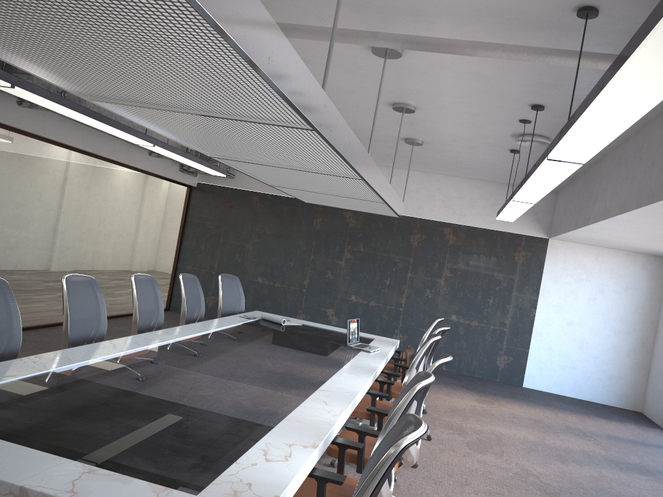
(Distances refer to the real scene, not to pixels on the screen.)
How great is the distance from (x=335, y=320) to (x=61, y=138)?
17.7ft

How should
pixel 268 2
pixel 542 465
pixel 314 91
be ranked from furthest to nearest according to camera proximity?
pixel 542 465, pixel 268 2, pixel 314 91

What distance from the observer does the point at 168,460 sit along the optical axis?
233 cm

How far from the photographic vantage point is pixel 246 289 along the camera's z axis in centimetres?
1076

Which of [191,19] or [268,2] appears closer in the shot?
[191,19]

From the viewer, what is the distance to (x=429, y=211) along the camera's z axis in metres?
10.1

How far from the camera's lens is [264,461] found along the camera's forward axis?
2492mm

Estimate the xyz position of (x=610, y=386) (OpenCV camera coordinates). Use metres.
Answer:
(4.57, 2.27, 9.41)

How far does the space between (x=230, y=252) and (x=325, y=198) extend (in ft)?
14.2

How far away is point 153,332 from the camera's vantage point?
4.86 meters

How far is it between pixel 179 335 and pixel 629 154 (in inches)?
182

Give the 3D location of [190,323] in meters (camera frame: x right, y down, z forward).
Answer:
(-1.54, 0.81, 6.23)

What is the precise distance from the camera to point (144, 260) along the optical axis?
989 cm

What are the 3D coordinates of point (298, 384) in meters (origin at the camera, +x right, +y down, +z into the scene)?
(-0.23, 0.94, 4.00)

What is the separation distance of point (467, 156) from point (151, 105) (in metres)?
5.81

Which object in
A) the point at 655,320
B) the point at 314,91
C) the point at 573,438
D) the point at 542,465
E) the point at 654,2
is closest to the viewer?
the point at 314,91

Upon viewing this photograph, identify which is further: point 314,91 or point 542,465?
point 542,465

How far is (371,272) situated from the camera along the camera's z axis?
1029 cm

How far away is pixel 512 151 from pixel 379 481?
611 centimetres

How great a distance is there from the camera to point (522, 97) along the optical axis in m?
5.13

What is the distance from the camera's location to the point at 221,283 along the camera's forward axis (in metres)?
7.12

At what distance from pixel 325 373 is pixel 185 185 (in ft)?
23.7

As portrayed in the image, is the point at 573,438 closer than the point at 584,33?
No
